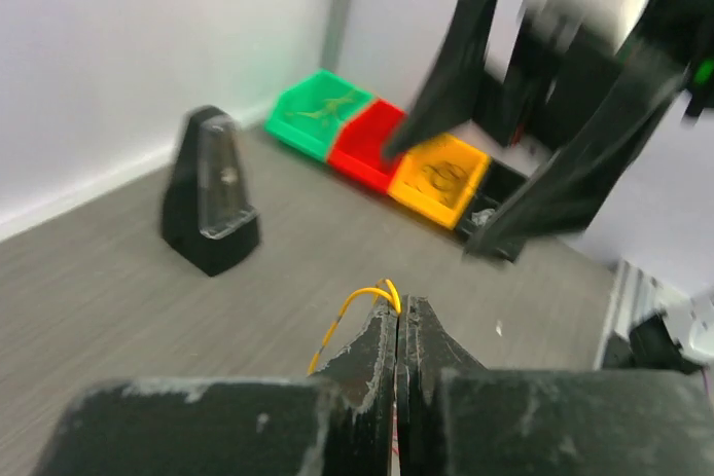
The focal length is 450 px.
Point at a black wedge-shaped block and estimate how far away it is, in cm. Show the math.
Location: (211, 196)
Edge pixels: (162, 203), (246, 181)
Apparent size = √((246 - 162)² + (203 - 181)²) = 87 px
Physical size ≈ 10.7 cm
Depth = focal length · physical size / apparent size = 450 · 10.7 / 87 = 55.3 cm
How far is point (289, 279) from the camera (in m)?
0.604
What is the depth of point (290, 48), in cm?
83.2
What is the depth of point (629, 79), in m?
0.205
